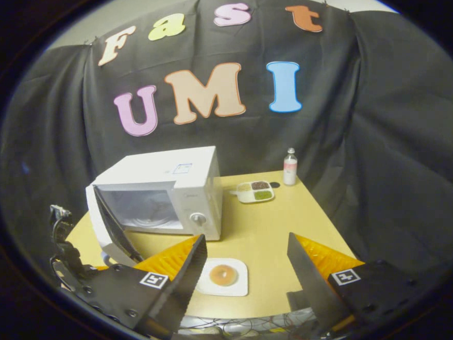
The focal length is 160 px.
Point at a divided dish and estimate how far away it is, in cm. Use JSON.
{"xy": [254, 191], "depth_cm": 74.5}
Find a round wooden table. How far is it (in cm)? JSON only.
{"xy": [276, 226], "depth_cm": 54.4}
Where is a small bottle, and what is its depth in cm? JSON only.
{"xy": [290, 167], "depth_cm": 73.2}
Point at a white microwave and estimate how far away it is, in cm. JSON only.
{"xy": [163, 177], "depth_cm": 42.5}
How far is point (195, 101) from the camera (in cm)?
68.7
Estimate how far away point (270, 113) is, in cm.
75.6
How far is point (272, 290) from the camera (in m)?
0.309
